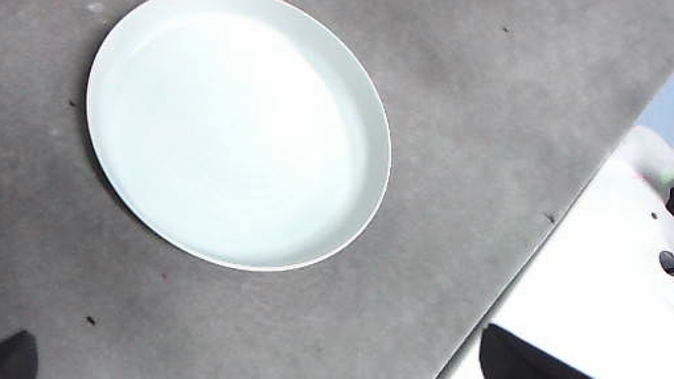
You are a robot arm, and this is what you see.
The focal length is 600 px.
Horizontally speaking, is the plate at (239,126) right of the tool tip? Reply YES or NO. NO
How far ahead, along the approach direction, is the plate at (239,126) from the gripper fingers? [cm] It's 26 centimetres.
